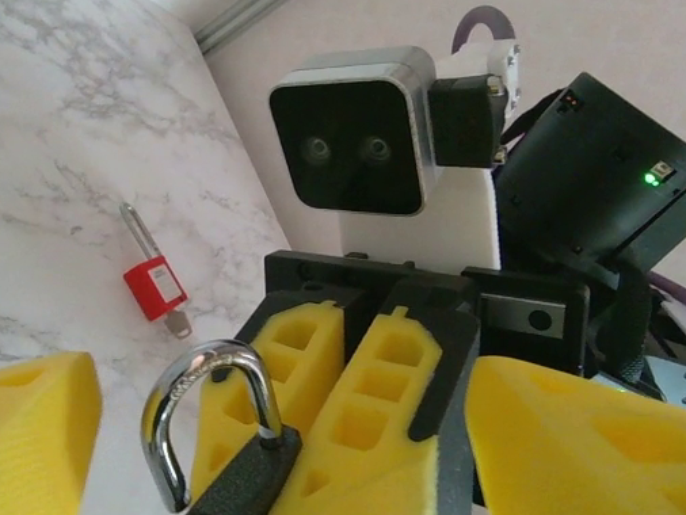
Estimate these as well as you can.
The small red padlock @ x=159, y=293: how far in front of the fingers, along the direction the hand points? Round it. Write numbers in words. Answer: twenty-seven centimetres
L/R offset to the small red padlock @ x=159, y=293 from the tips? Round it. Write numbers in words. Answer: ten centimetres left
